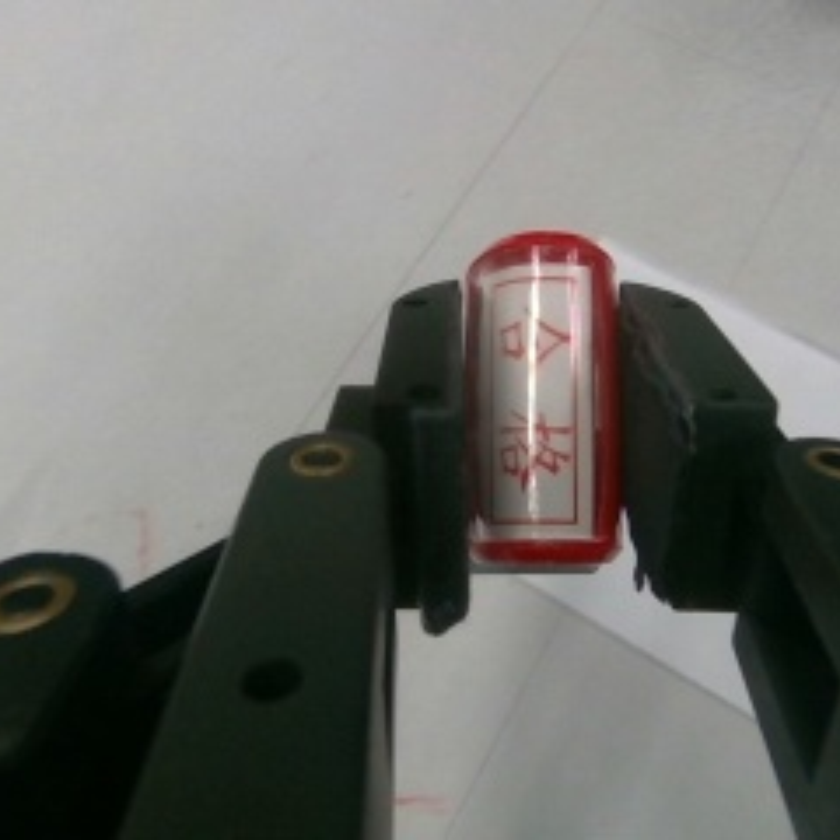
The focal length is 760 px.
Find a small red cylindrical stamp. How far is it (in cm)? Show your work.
Location: (540, 281)
Endpoints: (542, 232), (542, 565)
Apparent span = 565 - 232 = 333 px
Physical span ≈ 4.7 cm
Depth = focal length × physical span / apparent span = 760 × 4.7 / 333 = 10.7 cm
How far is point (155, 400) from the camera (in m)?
0.227
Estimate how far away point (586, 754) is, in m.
0.193
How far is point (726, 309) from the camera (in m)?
0.239
